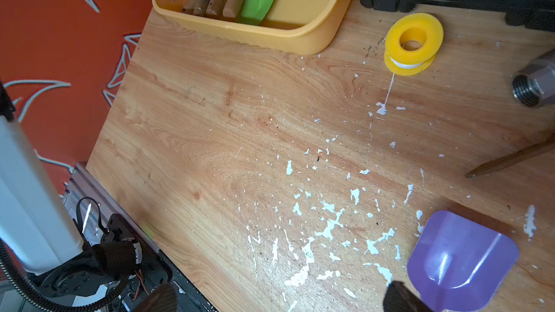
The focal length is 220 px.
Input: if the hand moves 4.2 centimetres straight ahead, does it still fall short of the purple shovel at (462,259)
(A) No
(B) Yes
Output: B
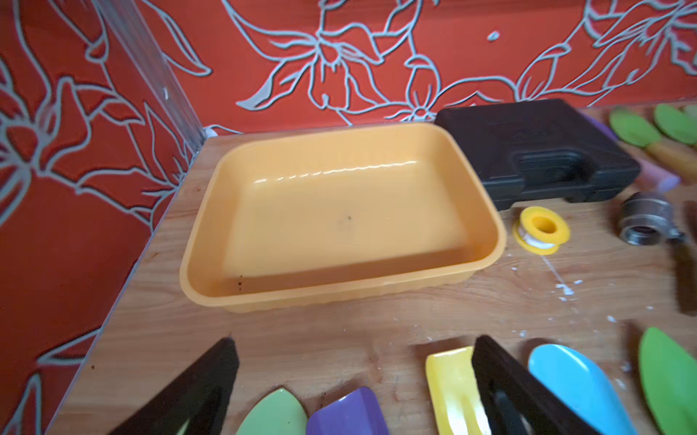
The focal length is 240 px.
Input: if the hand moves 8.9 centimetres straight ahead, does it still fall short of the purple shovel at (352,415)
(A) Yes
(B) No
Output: B
